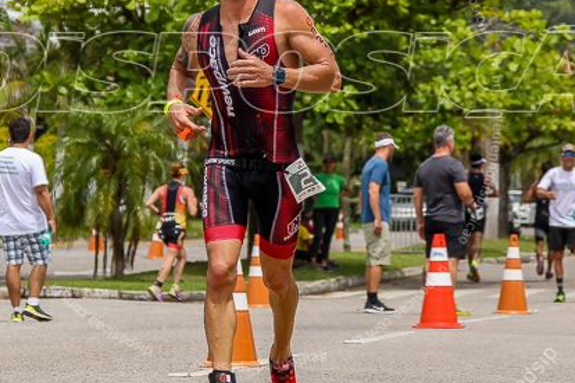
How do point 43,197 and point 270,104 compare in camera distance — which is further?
point 43,197

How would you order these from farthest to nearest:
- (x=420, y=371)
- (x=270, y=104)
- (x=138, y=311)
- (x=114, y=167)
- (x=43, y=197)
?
1. (x=114, y=167)
2. (x=138, y=311)
3. (x=43, y=197)
4. (x=420, y=371)
5. (x=270, y=104)

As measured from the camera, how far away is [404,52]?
23282 millimetres

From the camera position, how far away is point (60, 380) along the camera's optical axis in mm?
9230

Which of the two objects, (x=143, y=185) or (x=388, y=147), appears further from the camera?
(x=143, y=185)

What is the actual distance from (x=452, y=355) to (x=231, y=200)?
194 inches

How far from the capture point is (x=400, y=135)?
24268 millimetres

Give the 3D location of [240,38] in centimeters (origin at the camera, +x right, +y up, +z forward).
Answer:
(-21, 70, 704)

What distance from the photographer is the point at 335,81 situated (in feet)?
23.5

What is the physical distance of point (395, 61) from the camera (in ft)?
76.8

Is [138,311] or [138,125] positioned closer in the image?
[138,311]

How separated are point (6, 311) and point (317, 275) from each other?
26.4ft

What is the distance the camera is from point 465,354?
11756 mm

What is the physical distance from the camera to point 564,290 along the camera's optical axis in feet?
76.2

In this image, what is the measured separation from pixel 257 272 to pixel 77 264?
12003 millimetres

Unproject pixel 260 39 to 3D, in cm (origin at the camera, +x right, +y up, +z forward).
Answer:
(-12, 69, 703)

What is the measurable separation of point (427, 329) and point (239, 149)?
770 cm

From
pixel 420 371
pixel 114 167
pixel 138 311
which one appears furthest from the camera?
pixel 114 167

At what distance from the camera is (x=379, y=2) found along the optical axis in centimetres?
2245

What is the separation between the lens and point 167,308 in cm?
1756

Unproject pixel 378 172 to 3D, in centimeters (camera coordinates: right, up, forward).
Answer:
(103, 21, 1766)

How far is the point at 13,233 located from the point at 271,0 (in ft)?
25.8

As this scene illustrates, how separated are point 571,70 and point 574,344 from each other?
120 feet
